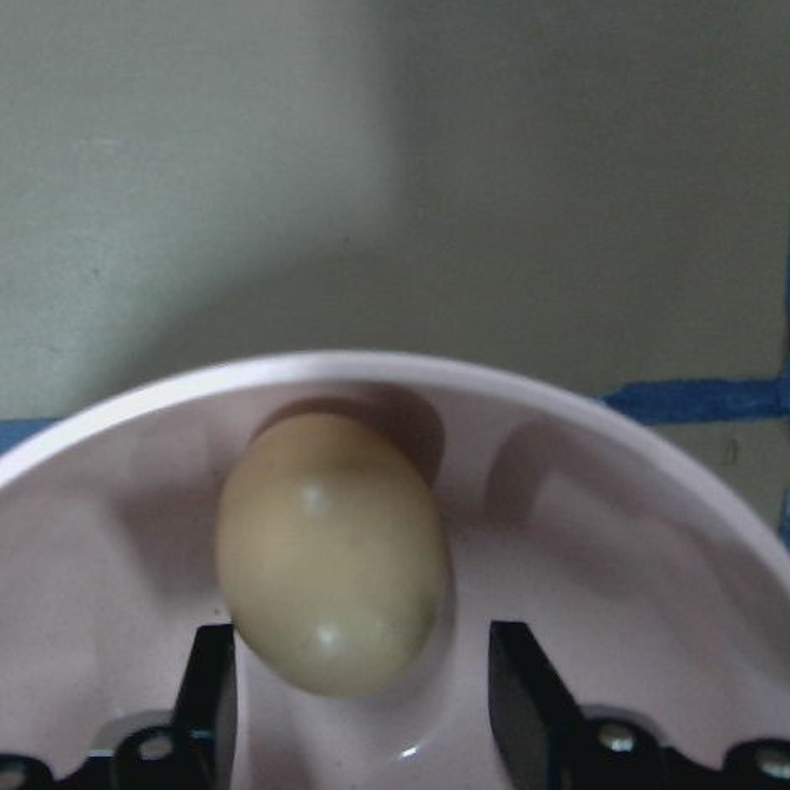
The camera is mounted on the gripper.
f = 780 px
width of the tan egg at <329, 550>: 5 centimetres.
the tan egg at <329, 550> depth value: 14 centimetres.
